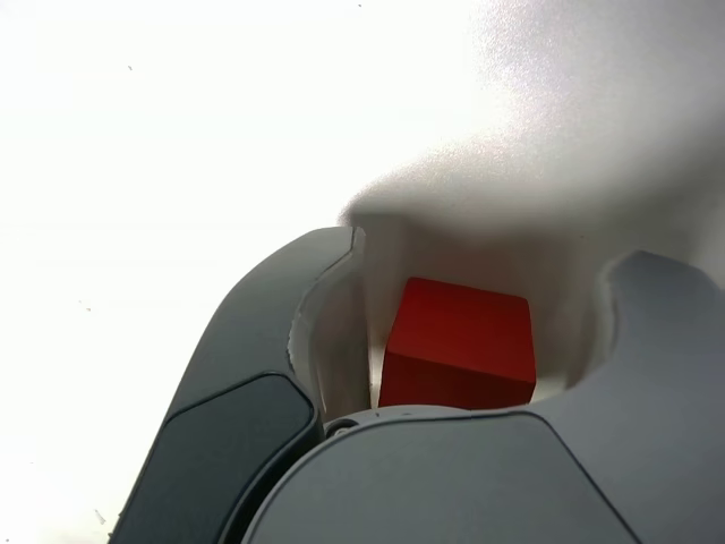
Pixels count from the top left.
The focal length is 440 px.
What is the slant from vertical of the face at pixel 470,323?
1°
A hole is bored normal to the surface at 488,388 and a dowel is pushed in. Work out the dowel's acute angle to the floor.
83°
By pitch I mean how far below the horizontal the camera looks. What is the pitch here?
56°
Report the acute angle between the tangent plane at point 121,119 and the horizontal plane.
0°
